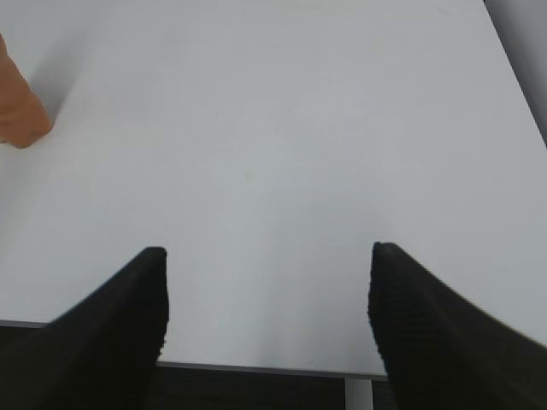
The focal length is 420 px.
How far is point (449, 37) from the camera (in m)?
0.56
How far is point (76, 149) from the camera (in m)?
0.44
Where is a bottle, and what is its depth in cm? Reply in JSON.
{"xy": [26, 123], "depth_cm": 40.6}
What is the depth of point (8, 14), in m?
0.57
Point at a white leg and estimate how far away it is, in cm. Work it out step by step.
Location: (357, 389)
Endpoints: (345, 394), (372, 394)
Apparent size = 372 - 345 = 27 px
Actual size ≈ 2.2 cm
Depth = focal length × actual size / apparent size = 420 × 2.2 / 27 = 34.2 cm
